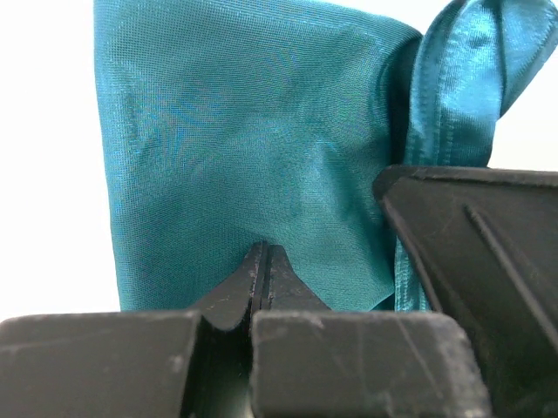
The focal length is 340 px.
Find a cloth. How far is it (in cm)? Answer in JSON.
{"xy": [255, 115], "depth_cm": 12.5}
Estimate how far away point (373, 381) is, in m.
0.029
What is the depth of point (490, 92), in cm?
12.4
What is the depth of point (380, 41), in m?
0.130
